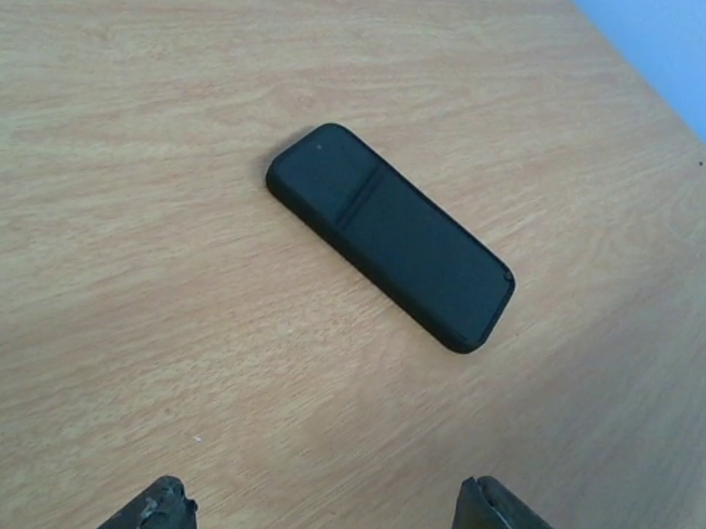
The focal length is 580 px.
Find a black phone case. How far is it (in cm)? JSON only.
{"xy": [427, 263], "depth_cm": 32.7}
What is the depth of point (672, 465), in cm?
34.6
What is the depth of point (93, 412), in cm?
21.8
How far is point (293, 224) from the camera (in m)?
0.314
